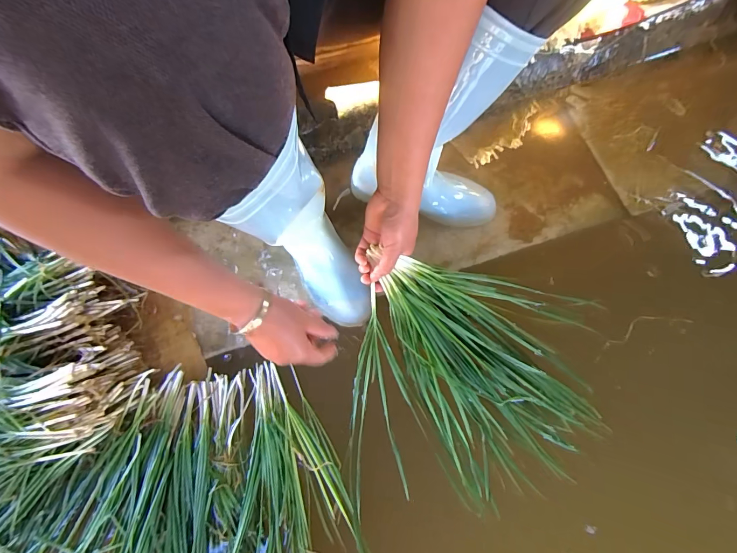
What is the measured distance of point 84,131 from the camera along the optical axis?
149mm

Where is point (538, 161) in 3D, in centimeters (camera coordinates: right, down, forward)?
(31.3, -21.1, 62.4)

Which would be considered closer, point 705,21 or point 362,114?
point 362,114

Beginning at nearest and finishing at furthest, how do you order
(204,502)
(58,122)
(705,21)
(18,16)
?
(18,16) → (58,122) → (204,502) → (705,21)

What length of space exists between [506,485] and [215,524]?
0.39 metres

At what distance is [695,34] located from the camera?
64.7 centimetres

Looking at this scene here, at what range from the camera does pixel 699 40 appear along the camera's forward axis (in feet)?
2.16

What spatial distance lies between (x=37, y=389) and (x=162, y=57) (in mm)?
468

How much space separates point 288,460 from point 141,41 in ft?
1.54

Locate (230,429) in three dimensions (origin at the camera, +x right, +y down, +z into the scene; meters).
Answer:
(-0.191, 0.212, 0.470)

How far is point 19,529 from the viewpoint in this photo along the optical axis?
1.432 ft

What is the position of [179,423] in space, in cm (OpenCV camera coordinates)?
(-26.3, 20.4, 47.2)

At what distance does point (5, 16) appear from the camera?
105 millimetres

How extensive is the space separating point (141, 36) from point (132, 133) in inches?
1.79

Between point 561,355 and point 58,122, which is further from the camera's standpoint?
point 561,355

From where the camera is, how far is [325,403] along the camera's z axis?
63.0cm

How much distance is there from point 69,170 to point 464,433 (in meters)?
0.51

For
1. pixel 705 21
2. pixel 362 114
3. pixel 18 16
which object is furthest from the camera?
pixel 705 21

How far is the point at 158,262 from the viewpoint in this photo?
12.25 inches

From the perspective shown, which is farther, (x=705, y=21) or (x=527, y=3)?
(x=705, y=21)

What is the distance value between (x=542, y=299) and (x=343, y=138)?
0.42 meters

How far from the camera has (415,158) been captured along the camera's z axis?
0.39 m

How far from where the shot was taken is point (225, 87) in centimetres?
17.1
